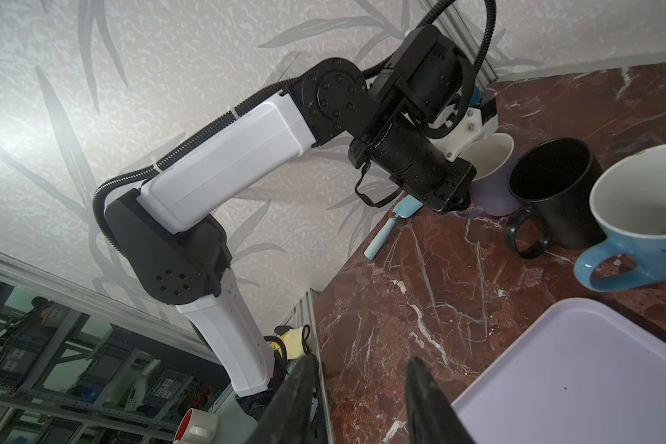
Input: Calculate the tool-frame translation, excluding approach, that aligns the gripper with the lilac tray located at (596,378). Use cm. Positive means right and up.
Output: 22.4, -14.2
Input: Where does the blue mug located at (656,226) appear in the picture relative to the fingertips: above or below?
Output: above
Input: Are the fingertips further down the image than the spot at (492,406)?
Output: no
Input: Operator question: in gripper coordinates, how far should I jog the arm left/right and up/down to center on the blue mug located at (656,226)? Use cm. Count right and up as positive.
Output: 29.2, -3.1
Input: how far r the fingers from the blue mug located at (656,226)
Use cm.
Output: 33.3
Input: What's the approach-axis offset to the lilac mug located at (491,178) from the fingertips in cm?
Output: 27.5
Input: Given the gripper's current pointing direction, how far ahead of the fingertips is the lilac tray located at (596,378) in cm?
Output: 8.8
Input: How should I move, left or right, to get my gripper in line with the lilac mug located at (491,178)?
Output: right
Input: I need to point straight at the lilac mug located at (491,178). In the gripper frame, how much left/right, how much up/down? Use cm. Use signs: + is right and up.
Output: 18.9, -2.5
